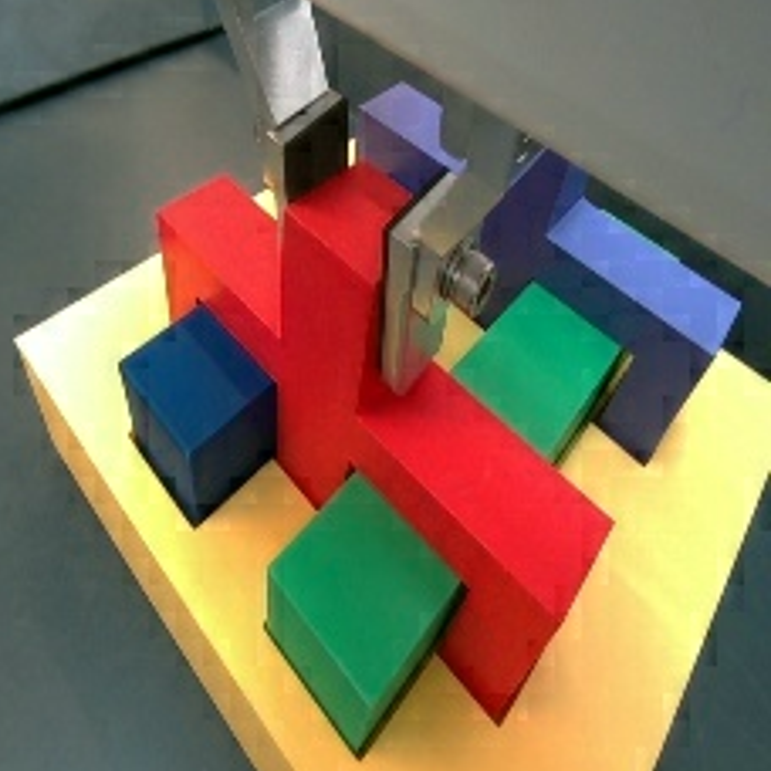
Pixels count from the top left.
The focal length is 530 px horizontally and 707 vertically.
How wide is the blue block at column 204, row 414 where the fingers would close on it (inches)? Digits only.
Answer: 1.8
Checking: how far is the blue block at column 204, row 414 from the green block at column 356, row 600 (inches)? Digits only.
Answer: 2.4
